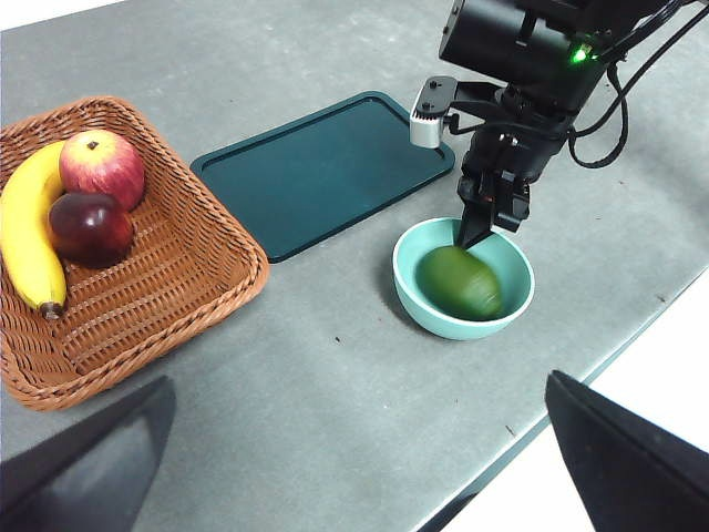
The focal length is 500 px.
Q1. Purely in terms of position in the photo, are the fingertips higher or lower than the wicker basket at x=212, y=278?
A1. lower

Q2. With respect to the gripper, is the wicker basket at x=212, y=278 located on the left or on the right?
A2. left

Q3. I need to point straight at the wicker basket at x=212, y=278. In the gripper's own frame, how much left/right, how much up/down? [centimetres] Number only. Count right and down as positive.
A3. -13.6, 9.7

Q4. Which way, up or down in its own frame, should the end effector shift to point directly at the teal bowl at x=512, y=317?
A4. down

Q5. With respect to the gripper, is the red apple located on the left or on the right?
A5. left

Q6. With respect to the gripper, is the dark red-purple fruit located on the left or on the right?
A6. left

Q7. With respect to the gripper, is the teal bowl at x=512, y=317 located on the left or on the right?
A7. right

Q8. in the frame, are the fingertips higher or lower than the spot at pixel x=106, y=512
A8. higher

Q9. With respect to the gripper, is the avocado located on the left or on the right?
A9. right

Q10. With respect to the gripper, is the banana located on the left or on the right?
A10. left

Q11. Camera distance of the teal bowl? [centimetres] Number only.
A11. 39.9

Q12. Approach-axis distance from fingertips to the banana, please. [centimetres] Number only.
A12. 28.3

